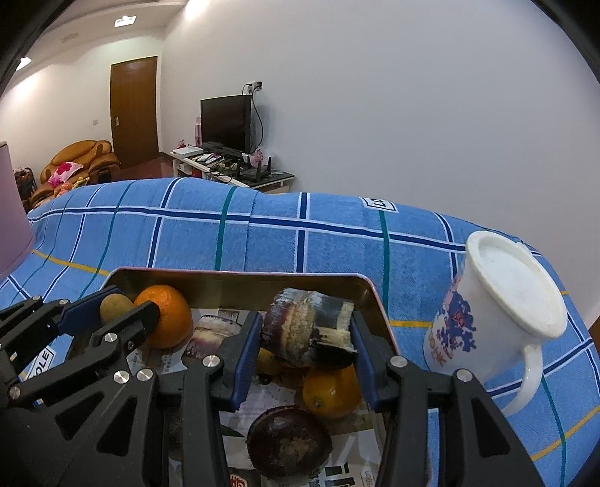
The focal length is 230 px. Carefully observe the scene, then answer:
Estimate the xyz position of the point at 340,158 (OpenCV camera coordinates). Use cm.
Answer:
(20.8, -54.9, 116.7)

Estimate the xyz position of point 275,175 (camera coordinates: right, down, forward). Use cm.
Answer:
(-17.2, -53.5, 142.0)

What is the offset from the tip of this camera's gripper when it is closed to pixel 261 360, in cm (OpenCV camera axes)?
(-2.6, 2.6, 0.1)

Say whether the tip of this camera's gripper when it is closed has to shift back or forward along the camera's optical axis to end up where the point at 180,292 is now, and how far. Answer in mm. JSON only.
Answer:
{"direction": "forward", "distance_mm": 34}

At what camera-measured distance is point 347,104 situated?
0.980 m

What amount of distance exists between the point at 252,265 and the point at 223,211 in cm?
6.3

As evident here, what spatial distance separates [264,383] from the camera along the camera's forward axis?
5.30 inches

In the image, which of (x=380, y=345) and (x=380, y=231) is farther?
(x=380, y=231)

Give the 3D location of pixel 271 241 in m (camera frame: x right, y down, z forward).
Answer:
(-0.028, -0.015, 0.211)

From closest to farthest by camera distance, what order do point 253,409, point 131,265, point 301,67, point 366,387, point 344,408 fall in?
point 366,387, point 344,408, point 253,409, point 131,265, point 301,67

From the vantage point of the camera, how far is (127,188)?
0.234 m

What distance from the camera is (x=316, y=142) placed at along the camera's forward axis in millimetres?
1219

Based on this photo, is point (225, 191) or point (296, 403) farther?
point (225, 191)

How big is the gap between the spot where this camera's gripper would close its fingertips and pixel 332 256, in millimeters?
91

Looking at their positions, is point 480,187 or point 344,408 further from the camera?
point 480,187

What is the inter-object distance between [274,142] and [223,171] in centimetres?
40.1

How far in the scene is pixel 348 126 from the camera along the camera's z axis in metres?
1.041

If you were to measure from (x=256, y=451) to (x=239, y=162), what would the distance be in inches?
64.56

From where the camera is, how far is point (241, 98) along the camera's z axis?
128.2 cm

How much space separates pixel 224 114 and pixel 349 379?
192.4 centimetres

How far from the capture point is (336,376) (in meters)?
0.107

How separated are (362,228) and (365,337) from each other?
0.142m

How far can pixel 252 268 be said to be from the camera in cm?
20.9

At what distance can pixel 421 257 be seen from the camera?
0.209 metres

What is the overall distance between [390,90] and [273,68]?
85.8cm

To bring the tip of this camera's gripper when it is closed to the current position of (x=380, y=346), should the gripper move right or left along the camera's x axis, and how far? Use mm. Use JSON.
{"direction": "right", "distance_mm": 31}

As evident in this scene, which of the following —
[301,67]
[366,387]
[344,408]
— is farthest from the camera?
[301,67]
